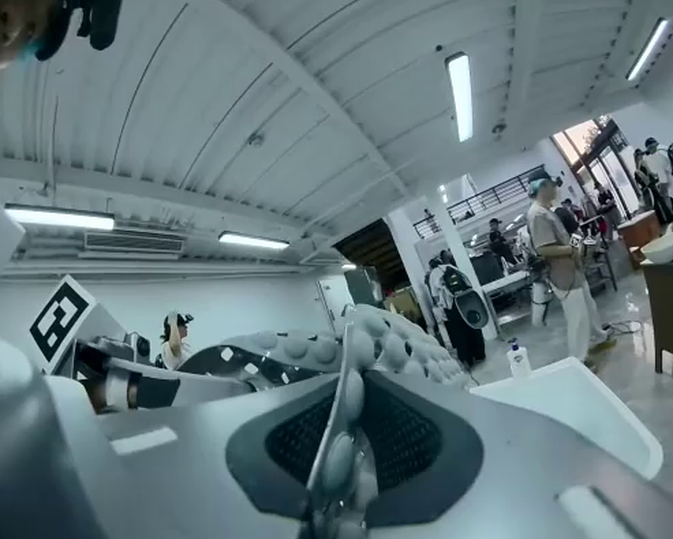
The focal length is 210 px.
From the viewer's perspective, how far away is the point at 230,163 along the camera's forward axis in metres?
1.878

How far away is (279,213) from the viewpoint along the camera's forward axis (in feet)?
10.023

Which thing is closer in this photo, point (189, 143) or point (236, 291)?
point (189, 143)

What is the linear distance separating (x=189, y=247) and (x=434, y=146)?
13.087 ft

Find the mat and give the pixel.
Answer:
(387, 337)

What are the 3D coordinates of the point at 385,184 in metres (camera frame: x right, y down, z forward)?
(0.775, -1.385, 3.158)

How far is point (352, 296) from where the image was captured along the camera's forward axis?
13.653 feet

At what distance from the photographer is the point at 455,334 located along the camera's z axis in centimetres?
224.7

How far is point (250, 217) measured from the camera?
2593 millimetres

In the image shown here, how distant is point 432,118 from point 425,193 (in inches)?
53.95

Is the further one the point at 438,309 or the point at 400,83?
the point at 438,309

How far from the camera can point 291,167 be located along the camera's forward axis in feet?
7.296

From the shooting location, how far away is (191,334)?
2.799 m

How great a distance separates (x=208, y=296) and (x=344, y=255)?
297.9 cm

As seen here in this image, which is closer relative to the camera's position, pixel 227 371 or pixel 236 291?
pixel 227 371

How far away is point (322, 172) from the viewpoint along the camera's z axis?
248.4cm

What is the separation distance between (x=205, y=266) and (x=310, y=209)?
192.3 cm

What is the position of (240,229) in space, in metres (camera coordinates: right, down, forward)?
(-1.501, -0.614, 3.126)
